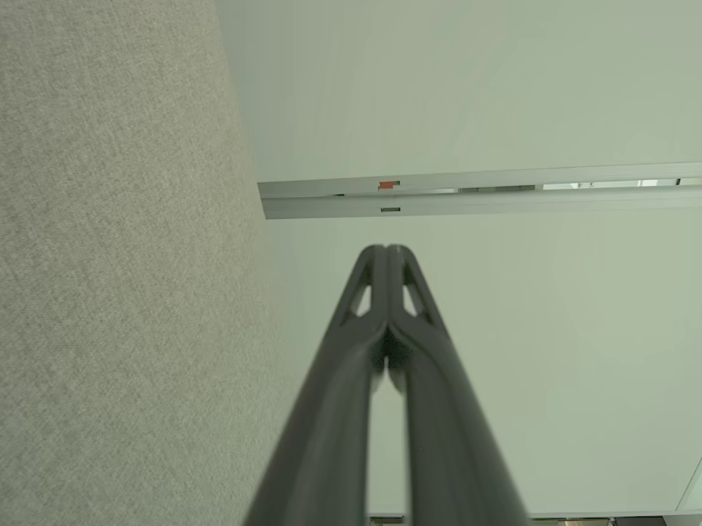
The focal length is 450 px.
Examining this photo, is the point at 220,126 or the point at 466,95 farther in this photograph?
the point at 466,95

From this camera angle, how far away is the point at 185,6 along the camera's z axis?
0.30m

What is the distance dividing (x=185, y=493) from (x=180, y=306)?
0.385ft

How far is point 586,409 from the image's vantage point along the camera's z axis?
3.301ft

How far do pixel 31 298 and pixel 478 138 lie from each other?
648 mm

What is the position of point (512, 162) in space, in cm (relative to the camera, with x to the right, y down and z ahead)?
(26.6, -16.7, 70.7)

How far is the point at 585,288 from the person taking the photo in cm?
83.1

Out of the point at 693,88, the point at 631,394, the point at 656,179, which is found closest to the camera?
the point at 693,88

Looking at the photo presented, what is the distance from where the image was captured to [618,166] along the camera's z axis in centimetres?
69.4

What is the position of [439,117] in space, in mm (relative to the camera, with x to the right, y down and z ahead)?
(140, -230, 678)

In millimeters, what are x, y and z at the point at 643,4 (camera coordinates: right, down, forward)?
(409, -362, 566)

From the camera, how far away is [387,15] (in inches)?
23.90

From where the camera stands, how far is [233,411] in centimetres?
35.9

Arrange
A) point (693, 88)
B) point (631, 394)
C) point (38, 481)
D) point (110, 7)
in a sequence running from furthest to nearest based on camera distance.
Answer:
point (631, 394) > point (693, 88) > point (110, 7) > point (38, 481)

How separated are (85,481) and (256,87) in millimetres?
601

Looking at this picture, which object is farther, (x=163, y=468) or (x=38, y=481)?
(x=163, y=468)

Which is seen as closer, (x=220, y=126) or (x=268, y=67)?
(x=220, y=126)

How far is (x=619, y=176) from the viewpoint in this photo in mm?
707

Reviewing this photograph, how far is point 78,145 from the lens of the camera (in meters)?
0.20

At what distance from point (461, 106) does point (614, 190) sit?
0.31 m

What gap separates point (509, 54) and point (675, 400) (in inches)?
34.42

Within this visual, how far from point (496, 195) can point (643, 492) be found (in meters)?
0.99

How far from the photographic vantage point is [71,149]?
194mm
